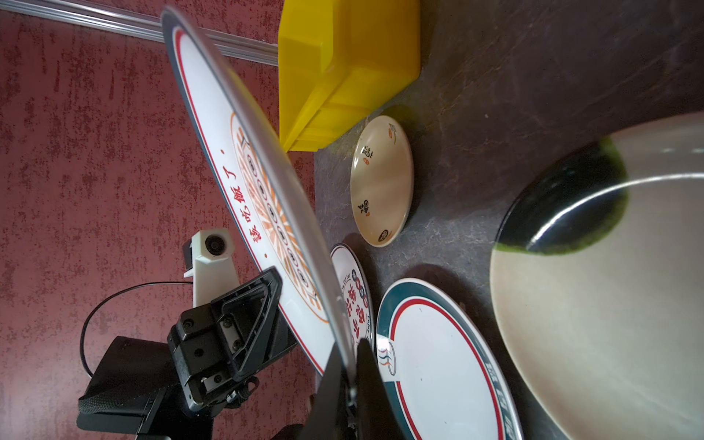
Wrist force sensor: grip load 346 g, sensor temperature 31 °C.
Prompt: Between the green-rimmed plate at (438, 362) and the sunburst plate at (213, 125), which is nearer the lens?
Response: The sunburst plate.

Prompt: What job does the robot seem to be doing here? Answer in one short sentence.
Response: It seems to be picking up and moving plates.

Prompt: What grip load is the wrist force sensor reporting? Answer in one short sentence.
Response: The grip load is 346 g.

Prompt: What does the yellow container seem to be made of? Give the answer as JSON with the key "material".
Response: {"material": "plastic"}

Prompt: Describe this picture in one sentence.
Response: A gripper holds up a white plate with a sunburst pattern and red writing, with several other plates and a yellow bin on a dark grey surface, and a black gripper with a white camera against a mottled red background.

